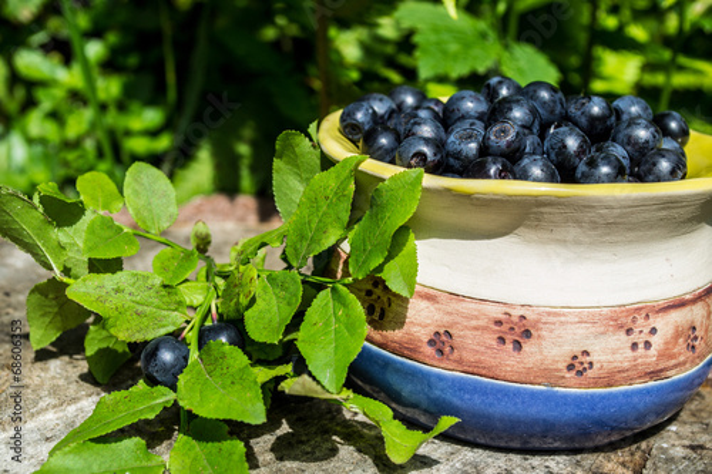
Which is larger when measured along its greatest length, the green leaf at (120, 412) or the pile of blueberry at (519, 134)?
Answer: The pile of blueberry.
If I'm looking through this camera, how far away is the pile of blueberry at (519, 134)? Use millimeters.
Answer: About 223 millimetres.
How far is the single blueberry at (164, 360) from me, looking through this camera? Use millimeters.
Answer: About 218 millimetres.
